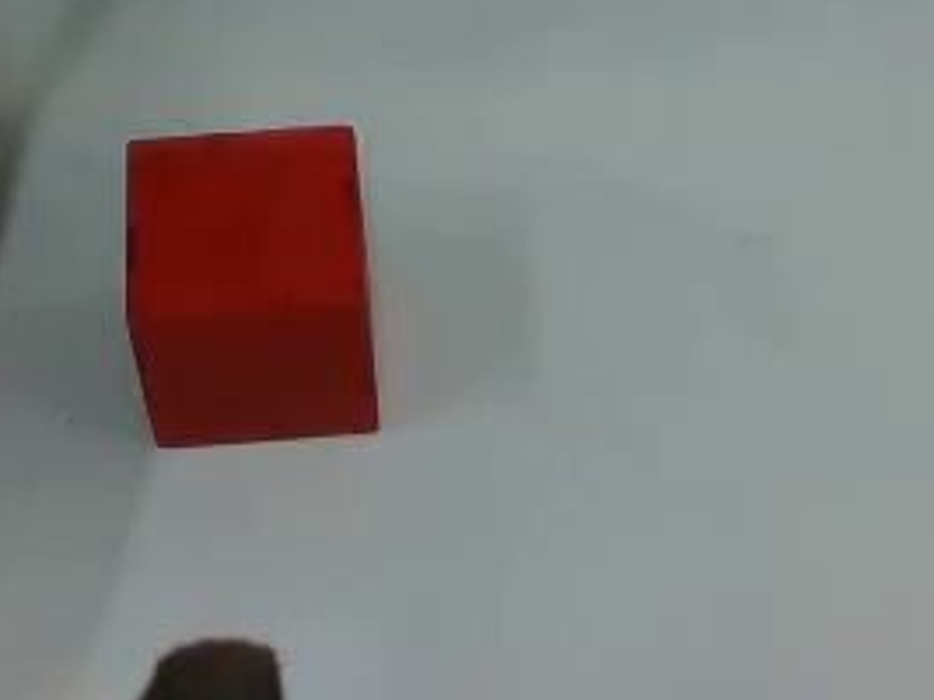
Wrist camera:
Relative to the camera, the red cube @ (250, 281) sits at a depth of 433 mm.
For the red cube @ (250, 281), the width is 49 mm.
